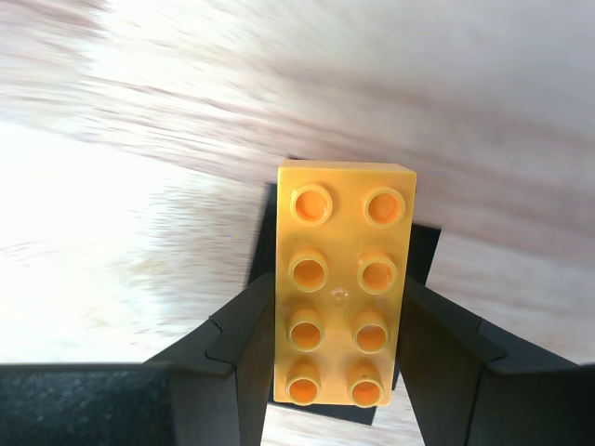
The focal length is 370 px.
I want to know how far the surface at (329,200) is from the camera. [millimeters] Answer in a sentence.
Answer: The surface at (329,200) is at a depth of 83 millimeters.
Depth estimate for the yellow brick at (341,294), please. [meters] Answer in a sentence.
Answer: The z-distance from the camera to the yellow brick at (341,294) is 0.090 meters.
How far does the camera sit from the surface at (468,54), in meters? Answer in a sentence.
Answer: Relative to the camera, the surface at (468,54) sits at a depth of 0.138 meters.
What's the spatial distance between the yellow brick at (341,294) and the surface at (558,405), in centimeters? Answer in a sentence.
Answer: The distance of the yellow brick at (341,294) from the surface at (558,405) is about 5.1 centimeters.
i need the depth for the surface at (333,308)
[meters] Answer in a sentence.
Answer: From the viewpoint of this photo, the surface at (333,308) is 0.091 meters away.
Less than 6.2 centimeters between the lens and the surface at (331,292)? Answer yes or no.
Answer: No
